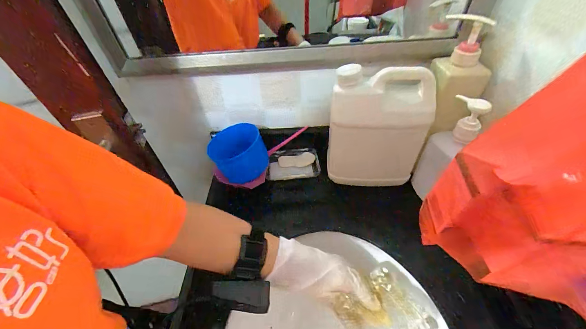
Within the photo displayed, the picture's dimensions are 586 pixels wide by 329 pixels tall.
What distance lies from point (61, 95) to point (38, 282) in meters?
0.270

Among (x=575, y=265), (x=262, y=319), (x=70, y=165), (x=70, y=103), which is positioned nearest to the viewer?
(x=575, y=265)

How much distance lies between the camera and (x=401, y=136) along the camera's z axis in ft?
1.314

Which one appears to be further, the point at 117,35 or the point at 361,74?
the point at 117,35

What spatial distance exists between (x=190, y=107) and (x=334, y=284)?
418mm

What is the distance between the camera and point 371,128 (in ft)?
1.312

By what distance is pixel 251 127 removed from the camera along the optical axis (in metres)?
0.499

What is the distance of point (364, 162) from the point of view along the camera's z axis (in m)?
0.459

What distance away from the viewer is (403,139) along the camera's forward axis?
0.405m

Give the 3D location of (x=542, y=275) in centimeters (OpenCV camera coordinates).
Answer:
(15.9, 7.1, 16.0)

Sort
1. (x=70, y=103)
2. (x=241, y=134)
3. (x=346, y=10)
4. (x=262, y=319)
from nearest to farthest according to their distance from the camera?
(x=70, y=103)
(x=262, y=319)
(x=241, y=134)
(x=346, y=10)

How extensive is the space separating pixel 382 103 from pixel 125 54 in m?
0.438

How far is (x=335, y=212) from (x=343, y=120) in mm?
202

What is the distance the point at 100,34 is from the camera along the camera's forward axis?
406 mm

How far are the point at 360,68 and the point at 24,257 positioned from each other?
404 mm

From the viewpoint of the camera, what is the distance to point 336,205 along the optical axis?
51.1cm

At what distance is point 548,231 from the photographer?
0.136 metres

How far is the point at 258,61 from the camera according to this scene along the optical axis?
0.427m

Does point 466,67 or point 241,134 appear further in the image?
point 241,134

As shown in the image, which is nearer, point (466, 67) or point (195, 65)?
point (466, 67)

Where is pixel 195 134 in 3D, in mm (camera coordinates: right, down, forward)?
(-217, -66, 556)

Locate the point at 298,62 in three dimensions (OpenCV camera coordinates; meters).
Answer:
(0.010, -0.177, 0.433)

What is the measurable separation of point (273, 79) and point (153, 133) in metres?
0.293
